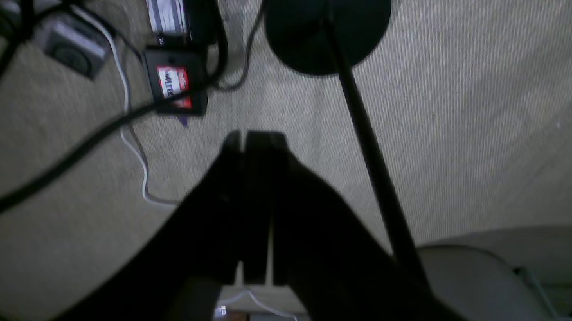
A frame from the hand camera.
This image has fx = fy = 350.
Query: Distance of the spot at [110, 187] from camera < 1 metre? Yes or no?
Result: Yes
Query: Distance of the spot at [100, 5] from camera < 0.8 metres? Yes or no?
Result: Yes
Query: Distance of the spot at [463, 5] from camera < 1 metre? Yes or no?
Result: Yes
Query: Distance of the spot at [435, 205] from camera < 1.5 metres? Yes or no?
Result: Yes
